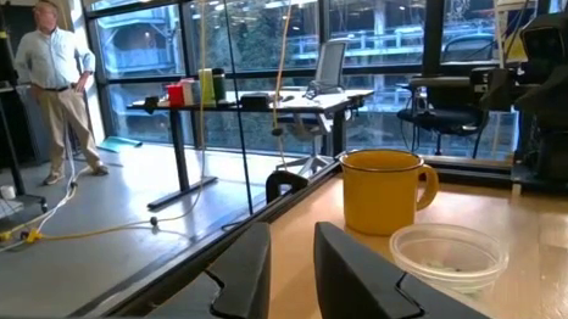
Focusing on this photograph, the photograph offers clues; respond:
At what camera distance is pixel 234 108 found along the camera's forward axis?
2172mm

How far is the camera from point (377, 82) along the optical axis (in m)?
3.217

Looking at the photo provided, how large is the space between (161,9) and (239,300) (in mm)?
4177

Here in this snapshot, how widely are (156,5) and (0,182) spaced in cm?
214.4

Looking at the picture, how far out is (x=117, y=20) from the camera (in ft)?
13.145

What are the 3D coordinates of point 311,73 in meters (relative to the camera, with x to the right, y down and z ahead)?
(0.221, -0.718, 3.373)

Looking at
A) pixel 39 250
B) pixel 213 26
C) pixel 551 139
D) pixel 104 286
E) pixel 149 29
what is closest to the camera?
pixel 551 139

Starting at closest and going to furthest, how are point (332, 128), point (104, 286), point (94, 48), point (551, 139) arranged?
1. point (551, 139)
2. point (104, 286)
3. point (332, 128)
4. point (94, 48)

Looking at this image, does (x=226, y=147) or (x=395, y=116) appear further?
(x=226, y=147)

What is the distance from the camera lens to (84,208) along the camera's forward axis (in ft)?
8.975

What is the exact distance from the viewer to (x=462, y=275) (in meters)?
0.358

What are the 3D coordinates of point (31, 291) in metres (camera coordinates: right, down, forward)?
(-1.217, 0.636, 1.764)

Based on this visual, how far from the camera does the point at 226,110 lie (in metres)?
2.194

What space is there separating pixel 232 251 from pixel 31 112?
13.888 ft

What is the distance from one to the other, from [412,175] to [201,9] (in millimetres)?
3329

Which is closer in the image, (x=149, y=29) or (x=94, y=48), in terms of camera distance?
(x=149, y=29)

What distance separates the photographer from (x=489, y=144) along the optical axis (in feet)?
8.558

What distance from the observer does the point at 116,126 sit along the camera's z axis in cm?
437.5

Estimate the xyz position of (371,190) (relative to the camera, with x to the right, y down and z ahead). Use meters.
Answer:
(0.112, 0.041, 0.527)

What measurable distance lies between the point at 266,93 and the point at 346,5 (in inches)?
48.98

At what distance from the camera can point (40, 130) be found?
361.9 centimetres

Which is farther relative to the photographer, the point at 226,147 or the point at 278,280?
the point at 226,147

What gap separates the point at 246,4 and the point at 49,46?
5.483 feet
